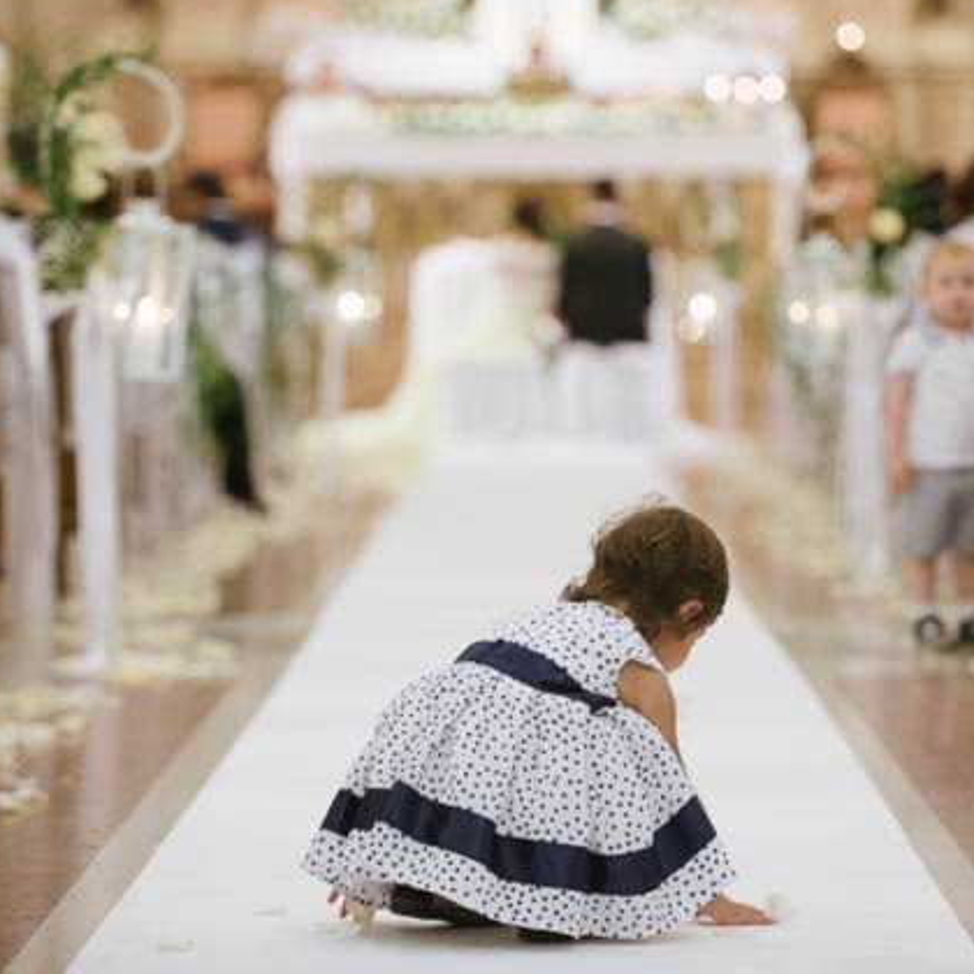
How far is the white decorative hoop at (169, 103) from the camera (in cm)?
1157.7
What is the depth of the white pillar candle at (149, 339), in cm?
1159.8
